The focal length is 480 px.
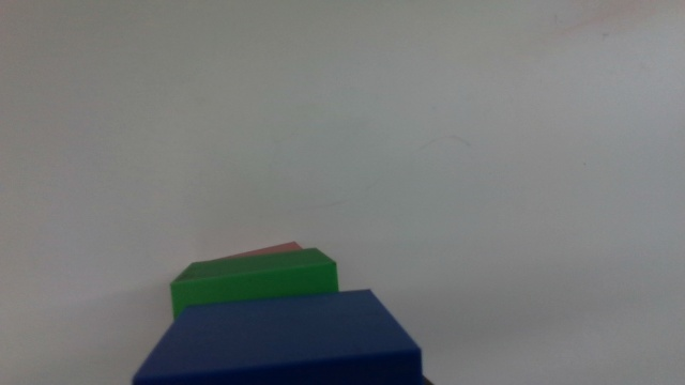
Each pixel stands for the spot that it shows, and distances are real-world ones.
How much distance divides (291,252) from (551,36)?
16.3 cm

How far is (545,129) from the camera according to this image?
241mm

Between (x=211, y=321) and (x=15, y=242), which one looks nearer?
(x=211, y=321)

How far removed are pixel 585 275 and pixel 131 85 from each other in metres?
0.245

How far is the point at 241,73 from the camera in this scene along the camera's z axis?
0.754 feet

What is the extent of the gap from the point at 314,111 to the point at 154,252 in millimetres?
104

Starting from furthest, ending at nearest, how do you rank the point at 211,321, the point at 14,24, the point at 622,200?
the point at 622,200 → the point at 14,24 → the point at 211,321

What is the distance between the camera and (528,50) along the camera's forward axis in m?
0.236

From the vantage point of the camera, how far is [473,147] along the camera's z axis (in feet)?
0.787

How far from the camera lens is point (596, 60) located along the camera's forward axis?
0.239 m

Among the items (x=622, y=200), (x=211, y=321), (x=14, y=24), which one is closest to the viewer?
(x=211, y=321)

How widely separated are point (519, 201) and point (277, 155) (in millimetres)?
123

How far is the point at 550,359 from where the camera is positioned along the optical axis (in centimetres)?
25.8

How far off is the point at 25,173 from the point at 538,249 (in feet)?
0.833

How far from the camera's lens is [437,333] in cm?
25.1

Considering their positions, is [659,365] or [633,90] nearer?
[633,90]

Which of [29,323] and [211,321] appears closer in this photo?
[211,321]

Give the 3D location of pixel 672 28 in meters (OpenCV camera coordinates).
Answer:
(0.163, -0.081, 0.239)

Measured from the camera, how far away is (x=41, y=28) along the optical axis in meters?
0.223

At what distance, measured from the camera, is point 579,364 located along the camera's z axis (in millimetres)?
259

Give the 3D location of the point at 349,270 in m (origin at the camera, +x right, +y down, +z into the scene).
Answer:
(0.004, 0.039, 0.244)

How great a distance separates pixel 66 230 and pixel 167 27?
108 mm

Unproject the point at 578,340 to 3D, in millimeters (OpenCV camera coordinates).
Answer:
(125, 78, 257)
